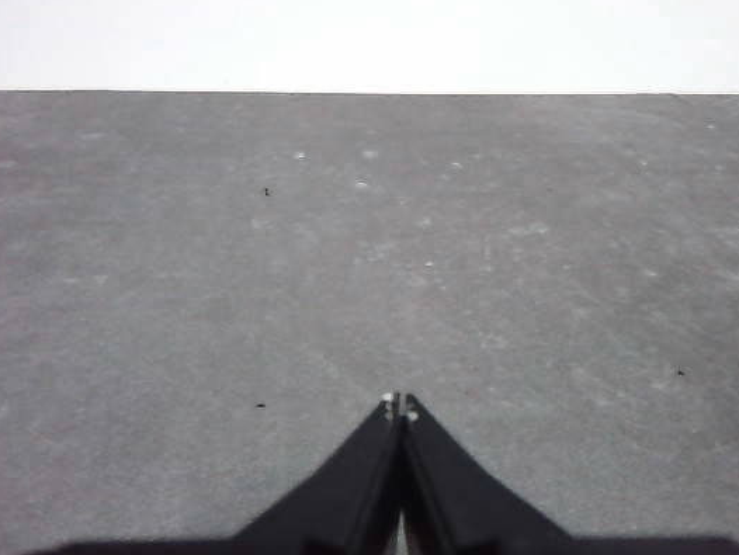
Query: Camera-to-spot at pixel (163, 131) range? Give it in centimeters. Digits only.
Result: 63.4
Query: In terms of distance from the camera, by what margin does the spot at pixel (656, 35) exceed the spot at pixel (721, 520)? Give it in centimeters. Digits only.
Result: 50.9
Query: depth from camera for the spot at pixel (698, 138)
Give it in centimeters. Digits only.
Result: 66.4
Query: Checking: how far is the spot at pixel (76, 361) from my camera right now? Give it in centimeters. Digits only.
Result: 33.3
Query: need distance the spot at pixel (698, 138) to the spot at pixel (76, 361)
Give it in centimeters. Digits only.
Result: 62.6
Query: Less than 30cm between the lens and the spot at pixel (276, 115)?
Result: No.
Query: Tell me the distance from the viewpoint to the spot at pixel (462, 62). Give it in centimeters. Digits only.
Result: 76.2
